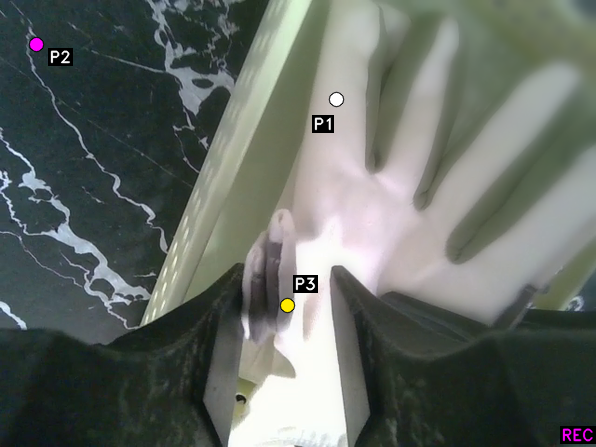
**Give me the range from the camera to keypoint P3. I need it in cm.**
12.5

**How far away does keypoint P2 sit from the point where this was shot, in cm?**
15.3

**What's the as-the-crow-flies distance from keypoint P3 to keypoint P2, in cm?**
15.2

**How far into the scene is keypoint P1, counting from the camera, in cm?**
16.6

